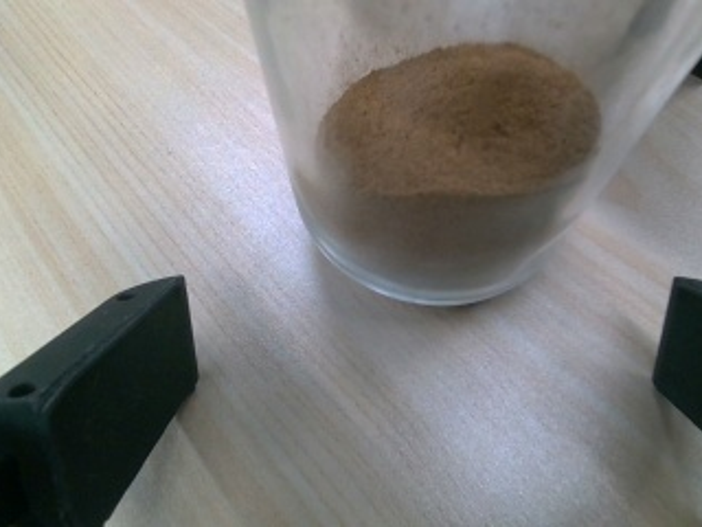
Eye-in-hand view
Of the point at <200, 383> and the point at <229, 181>, the lower depth value goes to the point at <200, 383>.
The point at <185, 218> has a depth from the camera of 15.3 centimetres.
Looking through the camera, the point at <104, 150> is about 16.7 centimetres away.
In camera coordinates, the point at <253, 231> has a depth of 15.0 centimetres.
The scene depth at the point at <248, 86> is 17.9 centimetres.
The Euclidean distance from the point at <248, 86> to the point at <185, 218> measures 5.9 centimetres.
The estimated depth of the point at <393, 497> from the camera is 11.3 centimetres.
